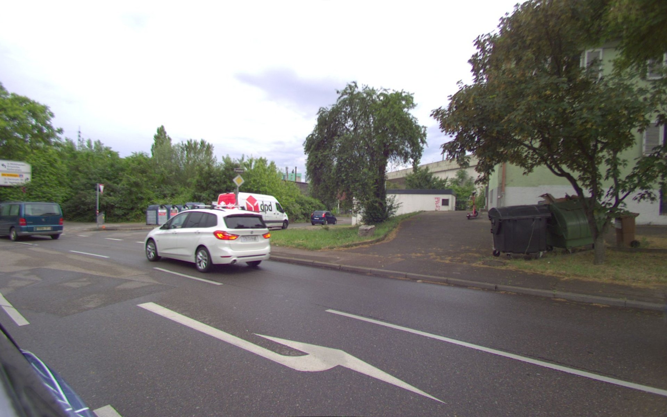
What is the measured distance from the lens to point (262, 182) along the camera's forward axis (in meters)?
37.7

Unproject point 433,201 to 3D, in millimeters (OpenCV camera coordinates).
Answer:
(9598, -495, 31610)

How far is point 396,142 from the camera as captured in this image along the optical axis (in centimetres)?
1535

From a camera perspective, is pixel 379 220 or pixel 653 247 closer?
pixel 653 247

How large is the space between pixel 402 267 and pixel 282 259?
3.15 meters

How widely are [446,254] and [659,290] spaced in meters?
5.00

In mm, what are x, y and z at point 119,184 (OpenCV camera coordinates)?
(-23212, -2488, 38548)

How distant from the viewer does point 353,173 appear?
51.3ft

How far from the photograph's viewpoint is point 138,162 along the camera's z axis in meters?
37.0

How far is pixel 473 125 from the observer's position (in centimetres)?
758

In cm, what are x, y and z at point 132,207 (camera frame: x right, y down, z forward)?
(-1963, 5, 3465)

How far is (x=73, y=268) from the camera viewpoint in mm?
9162

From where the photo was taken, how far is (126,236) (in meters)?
21.5

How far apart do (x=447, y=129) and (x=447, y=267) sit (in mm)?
3488

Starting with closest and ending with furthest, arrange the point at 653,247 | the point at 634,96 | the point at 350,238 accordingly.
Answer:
the point at 634,96
the point at 653,247
the point at 350,238

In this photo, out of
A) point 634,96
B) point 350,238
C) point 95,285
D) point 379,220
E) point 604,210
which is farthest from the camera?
point 379,220

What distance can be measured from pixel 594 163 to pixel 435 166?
5718cm

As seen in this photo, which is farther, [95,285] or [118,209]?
[118,209]

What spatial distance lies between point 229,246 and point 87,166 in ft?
135

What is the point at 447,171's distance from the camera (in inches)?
2346

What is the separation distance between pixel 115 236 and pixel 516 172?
22.1 metres

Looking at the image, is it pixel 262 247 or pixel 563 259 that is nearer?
pixel 262 247

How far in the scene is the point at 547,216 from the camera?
9004 millimetres
